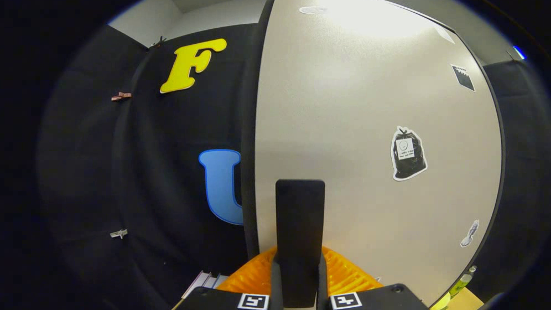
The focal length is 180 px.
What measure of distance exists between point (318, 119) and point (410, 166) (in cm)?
10.0

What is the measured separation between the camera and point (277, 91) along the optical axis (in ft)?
0.495

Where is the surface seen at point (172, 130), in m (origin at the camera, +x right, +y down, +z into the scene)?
(-0.377, -0.107, 0.580)

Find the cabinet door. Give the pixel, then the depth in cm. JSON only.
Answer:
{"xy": [363, 131], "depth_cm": 14.2}

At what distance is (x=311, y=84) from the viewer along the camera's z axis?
0.485 feet

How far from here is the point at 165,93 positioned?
59.3cm

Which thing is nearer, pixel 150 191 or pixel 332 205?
pixel 332 205

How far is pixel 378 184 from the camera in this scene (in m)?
0.138

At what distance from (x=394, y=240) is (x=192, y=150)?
0.606 m

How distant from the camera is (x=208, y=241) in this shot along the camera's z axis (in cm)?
54.6

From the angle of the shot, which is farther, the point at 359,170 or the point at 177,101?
the point at 177,101

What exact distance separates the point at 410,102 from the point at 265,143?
0.148 metres

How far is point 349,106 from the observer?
144 mm

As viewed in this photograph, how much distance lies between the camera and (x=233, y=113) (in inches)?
22.63

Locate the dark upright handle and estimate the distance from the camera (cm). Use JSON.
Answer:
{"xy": [300, 236], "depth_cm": 10.3}

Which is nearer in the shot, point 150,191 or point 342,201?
point 342,201

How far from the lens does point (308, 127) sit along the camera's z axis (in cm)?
14.9

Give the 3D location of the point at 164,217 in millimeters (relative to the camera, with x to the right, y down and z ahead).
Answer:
(-429, 247, 549)

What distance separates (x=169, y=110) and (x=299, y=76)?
624mm
